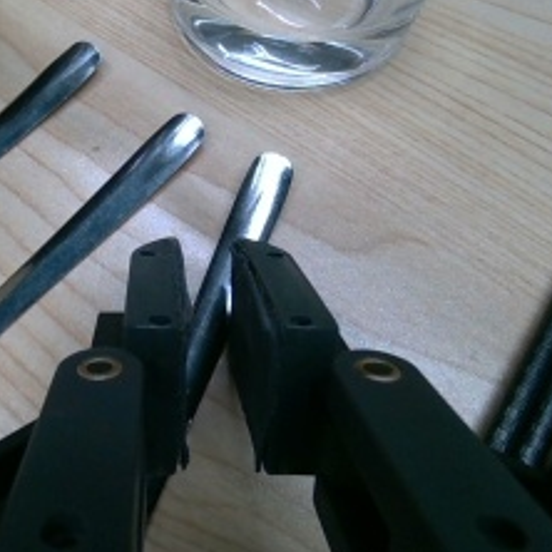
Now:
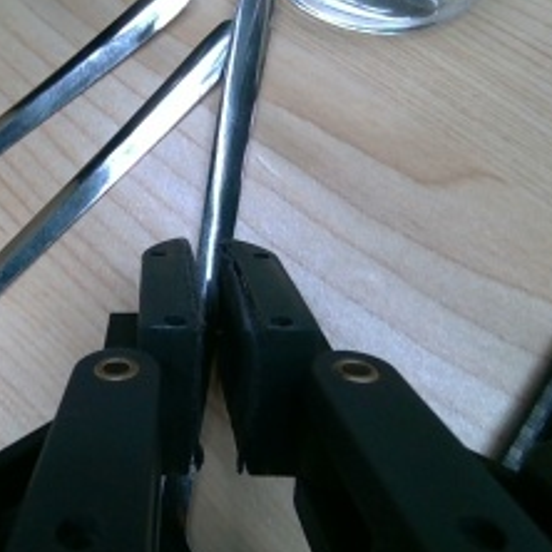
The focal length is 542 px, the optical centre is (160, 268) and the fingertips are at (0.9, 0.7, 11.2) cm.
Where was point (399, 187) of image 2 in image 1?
[319, 257]
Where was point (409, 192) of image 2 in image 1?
[329, 261]
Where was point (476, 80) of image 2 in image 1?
[396, 137]
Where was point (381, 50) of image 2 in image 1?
[300, 109]
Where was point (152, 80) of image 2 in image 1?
[63, 152]
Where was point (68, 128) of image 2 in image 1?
out of view
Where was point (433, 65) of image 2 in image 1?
[353, 123]
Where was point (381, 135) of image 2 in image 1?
[300, 201]
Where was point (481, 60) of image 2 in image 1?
[401, 115]
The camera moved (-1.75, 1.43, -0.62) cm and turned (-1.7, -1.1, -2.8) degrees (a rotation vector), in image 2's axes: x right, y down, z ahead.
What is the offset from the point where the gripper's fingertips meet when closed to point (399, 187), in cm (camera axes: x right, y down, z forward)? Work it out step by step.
Same point in image 1: (319, 257)
Lens distortion: small
Without the rotation = (319, 257) rotated by (1.7, 1.1, 2.8) degrees = (331, 249)
Disparity in x = 331 - 399 = -68 px
Pixels from centre = 331 - 160 = 171 px
Depth = (focal length * move right - pixels from centre * move ahead) / disparity = (542 * (-1.75) - 171 * (-0.62)) / (-68) = (-948.5 - (-106.02)) / (-68) = -842.48 / (-68) = 12.4 cm
Right of the camera = (x - centre x) * depth / focal length = (399 - 160) * 12.4 / 542 = 5.5 cm
Down from the camera = (y - centre y) * depth / focal length = (187 - 268) * 12.4 / 542 = -1.9 cm
Offset = (right, down, depth) - fingertips = (5.5, -1.9, 12.4) - (0.9, 0.7, 11.2) = (4.6, -2.6, 1.2) cm
Would the fingertips close on that exact spot? no
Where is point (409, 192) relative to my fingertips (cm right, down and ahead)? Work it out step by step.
Same point in image 1: (329, 261)
Lens distortion: small
Without the rotation = (329, 261) rotated by (1.7, 1.1, 2.8) degrees = (341, 253)
Disparity in x = 341 - 409 = -68 px
Pixels from centre = 341 - 160 = 181 px
Depth = (focal length * move right - pixels from centre * move ahead) / disparity = (542 * (-1.75) - 181 * (-0.62)) / (-68) = (-948.5 - (-112.22)) / (-68) = -836.28 / (-68) = 12.3 cm
Right of the camera = (x - centre x) * depth / focal length = (409 - 160) * 12.3 / 542 = 5.7 cm
Down from the camera = (y - centre y) * depth / focal length = (192 - 268) * 12.3 / 542 = -1.7 cm
Offset = (right, down, depth) - fingertips = (5.7, -1.7, 12.3) - (0.9, 0.7, 11.2) = (4.8, -2.4, 1.1) cm
Would the fingertips close on that exact spot? no
